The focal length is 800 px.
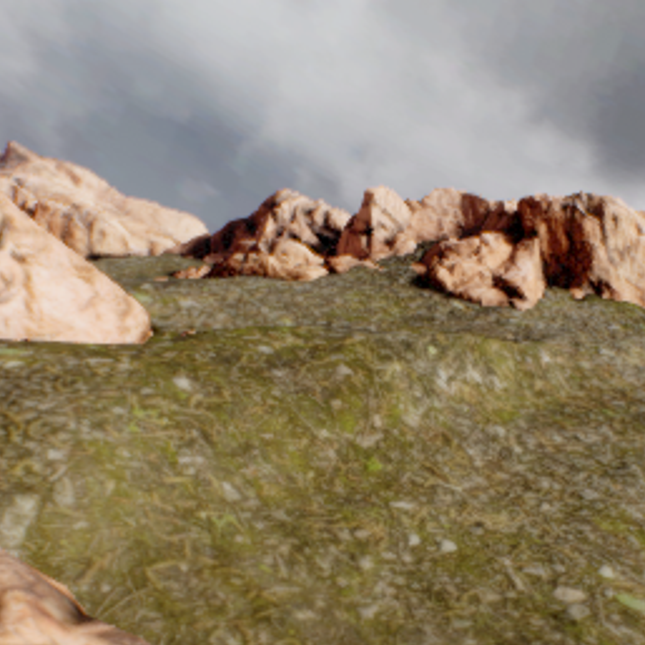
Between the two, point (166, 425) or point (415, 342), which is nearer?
point (166, 425)

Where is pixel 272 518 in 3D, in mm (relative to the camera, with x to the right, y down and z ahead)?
(-1957, 8039, 32268)

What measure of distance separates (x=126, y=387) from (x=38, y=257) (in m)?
12.2

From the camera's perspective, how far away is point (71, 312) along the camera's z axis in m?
46.1

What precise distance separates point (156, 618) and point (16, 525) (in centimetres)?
550

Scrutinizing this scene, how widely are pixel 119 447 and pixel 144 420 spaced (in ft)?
8.24

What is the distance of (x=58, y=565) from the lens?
1007 inches

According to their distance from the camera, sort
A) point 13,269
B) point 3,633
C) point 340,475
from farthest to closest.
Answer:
point 13,269, point 340,475, point 3,633

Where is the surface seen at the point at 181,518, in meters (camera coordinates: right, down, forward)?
(-5.12, 7.42, 30.12)

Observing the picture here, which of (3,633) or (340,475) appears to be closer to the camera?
(3,633)

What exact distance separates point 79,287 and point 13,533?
22520 mm

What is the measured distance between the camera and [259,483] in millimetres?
34356

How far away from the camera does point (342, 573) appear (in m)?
29.7

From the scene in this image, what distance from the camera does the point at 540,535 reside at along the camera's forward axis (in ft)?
114

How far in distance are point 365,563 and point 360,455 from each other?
28.6ft

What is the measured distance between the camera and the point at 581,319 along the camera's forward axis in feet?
238

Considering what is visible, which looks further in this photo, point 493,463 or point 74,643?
point 493,463

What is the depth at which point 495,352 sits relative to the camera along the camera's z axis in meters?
54.4

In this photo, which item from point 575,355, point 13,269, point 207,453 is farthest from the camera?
point 575,355

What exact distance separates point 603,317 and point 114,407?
53.4 meters

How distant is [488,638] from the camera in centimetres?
2611

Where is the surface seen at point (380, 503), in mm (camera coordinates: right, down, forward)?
(2670, 8301, 35688)

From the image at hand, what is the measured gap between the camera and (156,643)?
2320cm
